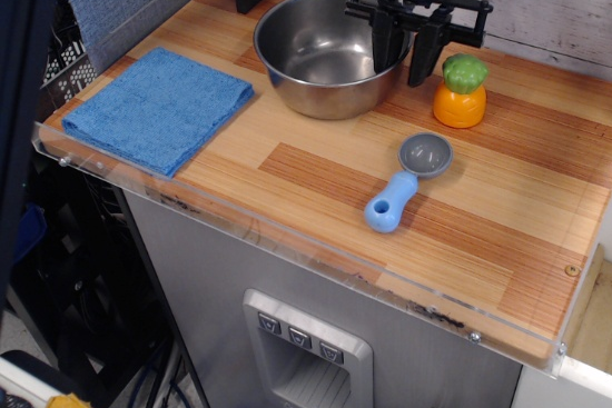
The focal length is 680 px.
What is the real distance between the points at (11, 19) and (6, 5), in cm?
0.4
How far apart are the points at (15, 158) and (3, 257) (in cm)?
2.9
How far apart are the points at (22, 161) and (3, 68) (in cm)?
2.8
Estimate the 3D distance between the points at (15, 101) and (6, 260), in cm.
4.7
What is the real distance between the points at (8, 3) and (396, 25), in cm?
33.4
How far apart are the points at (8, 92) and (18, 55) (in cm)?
1.0
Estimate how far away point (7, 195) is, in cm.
18.4
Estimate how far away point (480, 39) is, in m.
0.459
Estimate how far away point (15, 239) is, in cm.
19.1
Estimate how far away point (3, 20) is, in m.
0.168
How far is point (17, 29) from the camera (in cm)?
17.2
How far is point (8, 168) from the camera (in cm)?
18.2
